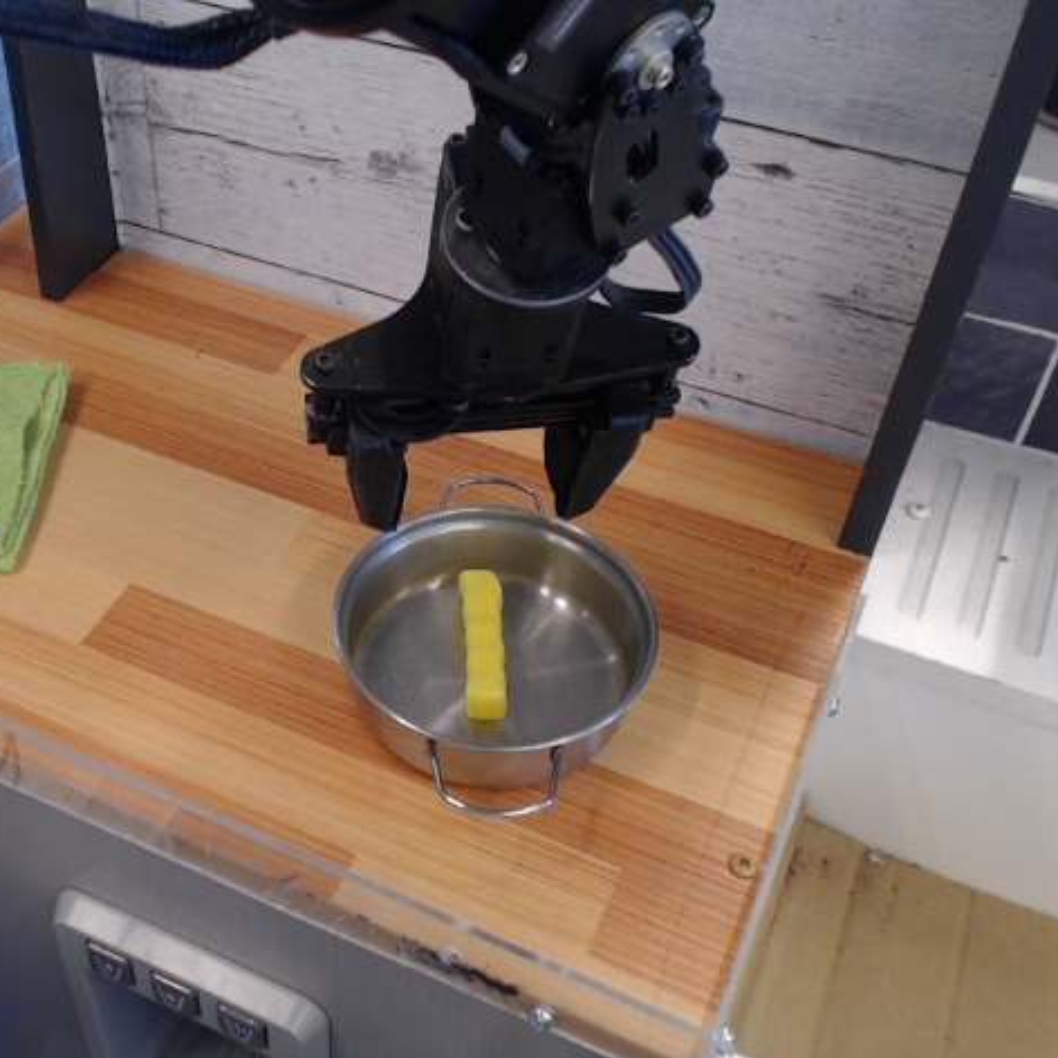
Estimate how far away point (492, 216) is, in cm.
29.7
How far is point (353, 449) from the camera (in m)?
0.35
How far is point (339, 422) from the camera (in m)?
0.35
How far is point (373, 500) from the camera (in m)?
0.37
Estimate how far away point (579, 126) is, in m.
0.25
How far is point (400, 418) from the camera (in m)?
0.36
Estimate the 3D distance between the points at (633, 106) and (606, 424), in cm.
12.1
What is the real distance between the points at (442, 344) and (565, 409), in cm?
4.0
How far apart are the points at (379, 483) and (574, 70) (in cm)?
15.1
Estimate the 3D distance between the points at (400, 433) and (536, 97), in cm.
13.1
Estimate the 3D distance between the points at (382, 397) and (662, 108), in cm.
11.6
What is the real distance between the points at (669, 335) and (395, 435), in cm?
7.5
